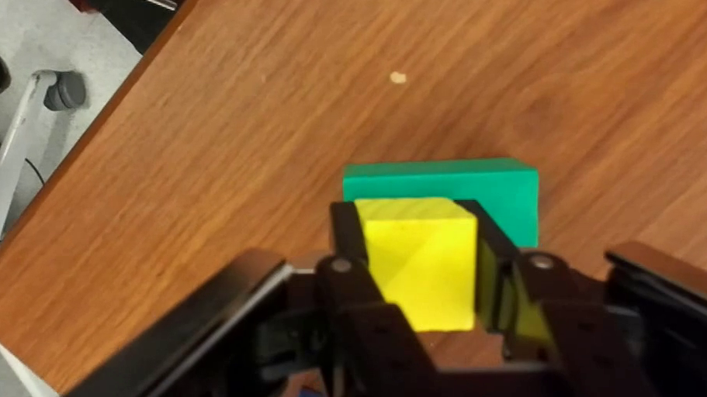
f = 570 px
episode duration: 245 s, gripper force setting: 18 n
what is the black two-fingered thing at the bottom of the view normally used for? gripping and picking up objects
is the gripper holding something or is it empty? holding something
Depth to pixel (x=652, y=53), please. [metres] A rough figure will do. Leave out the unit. 0.20
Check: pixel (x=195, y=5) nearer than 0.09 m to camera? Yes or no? No.
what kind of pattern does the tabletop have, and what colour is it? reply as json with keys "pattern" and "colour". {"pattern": "wood grain", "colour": "brown"}
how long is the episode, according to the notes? 245 s
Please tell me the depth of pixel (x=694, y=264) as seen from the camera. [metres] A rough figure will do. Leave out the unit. 0.21
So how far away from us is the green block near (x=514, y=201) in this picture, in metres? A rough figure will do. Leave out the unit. 0.18
